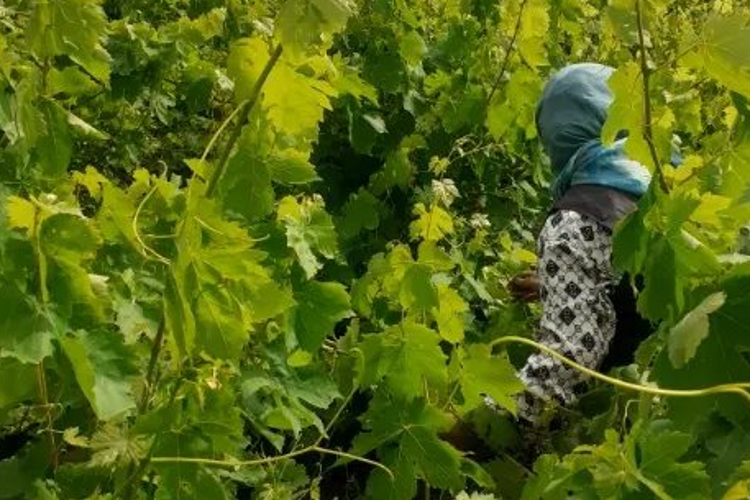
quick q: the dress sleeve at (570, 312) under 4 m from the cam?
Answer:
yes
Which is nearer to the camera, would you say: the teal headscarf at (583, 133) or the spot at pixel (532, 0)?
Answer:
the teal headscarf at (583, 133)
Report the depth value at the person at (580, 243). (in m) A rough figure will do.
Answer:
roughly 2.2 m
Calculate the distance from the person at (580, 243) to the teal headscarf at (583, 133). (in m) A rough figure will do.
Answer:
roughly 0.4 m
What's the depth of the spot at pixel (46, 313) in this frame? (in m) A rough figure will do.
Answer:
roughly 1.4 m
